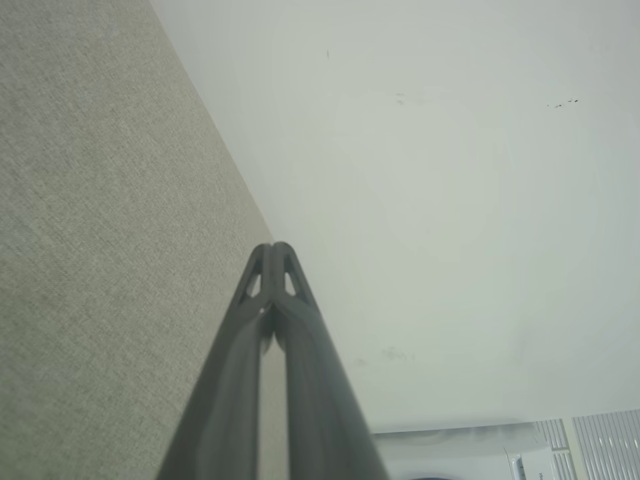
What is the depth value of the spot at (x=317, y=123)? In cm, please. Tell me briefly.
58.1 cm, roughly.
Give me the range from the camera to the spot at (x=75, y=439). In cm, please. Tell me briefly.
Roughly 14.5 cm from the viewpoint.
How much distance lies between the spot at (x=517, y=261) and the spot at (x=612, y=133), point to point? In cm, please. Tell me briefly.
Straight line: 31.1 cm.
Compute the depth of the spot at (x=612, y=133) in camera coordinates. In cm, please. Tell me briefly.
Looks like 61.4 cm.
